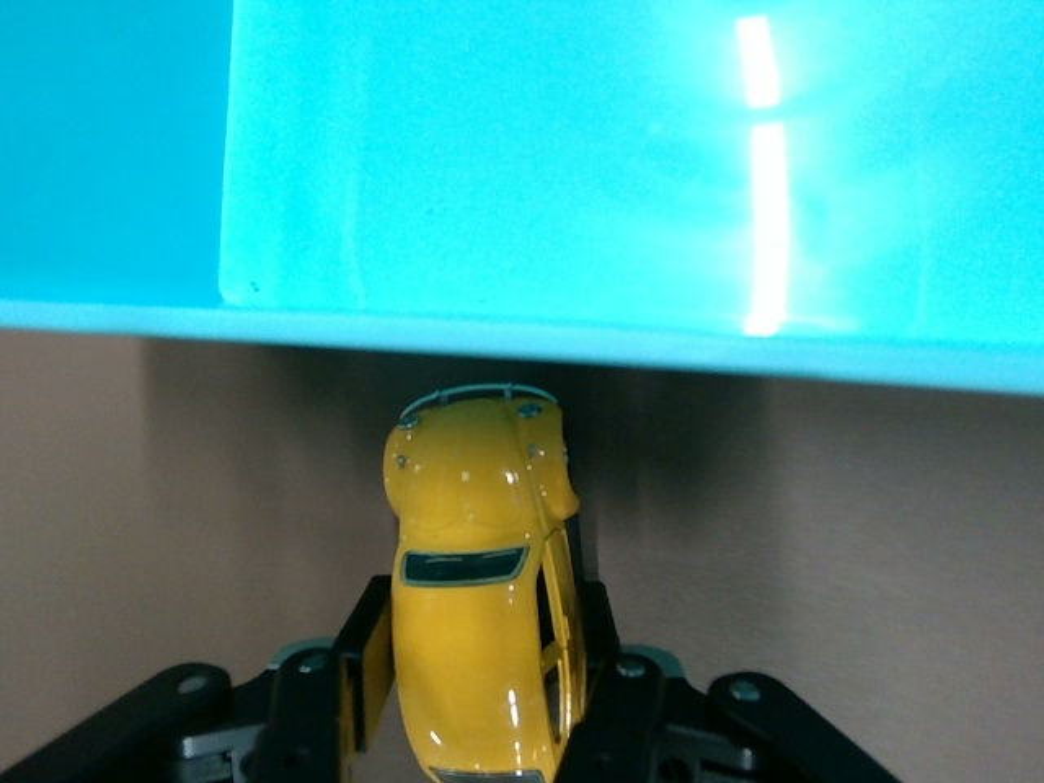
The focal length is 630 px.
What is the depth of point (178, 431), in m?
0.199
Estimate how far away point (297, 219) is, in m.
0.186
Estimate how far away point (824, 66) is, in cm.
15.8
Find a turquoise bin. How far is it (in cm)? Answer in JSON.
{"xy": [788, 186], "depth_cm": 16.0}
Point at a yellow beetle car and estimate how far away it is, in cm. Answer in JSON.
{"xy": [486, 637], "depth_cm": 13.3}
